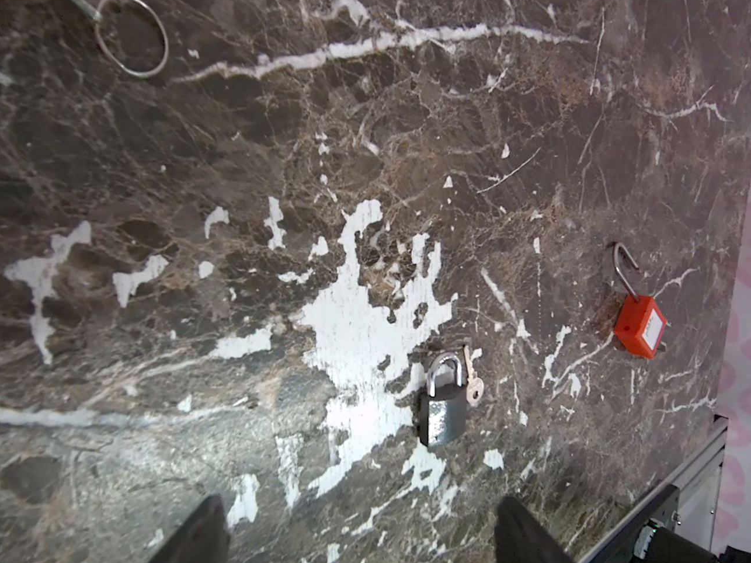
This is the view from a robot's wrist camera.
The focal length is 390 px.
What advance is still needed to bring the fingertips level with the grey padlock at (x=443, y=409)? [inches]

about 4.5 in

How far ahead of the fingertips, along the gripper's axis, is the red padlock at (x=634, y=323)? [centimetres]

about 23.4 cm

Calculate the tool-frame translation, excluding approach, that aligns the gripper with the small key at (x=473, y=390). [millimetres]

78 mm to the right, then 79 mm down

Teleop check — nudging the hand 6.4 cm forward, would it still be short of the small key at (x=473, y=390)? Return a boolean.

true

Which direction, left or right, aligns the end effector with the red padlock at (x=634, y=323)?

right

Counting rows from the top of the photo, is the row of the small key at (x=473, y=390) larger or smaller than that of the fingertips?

smaller

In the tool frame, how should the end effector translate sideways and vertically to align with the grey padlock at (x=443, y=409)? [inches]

2.0 in to the right, then 2.7 in down

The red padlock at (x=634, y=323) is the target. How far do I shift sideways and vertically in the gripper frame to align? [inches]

9.8 in to the right, then 3.5 in down

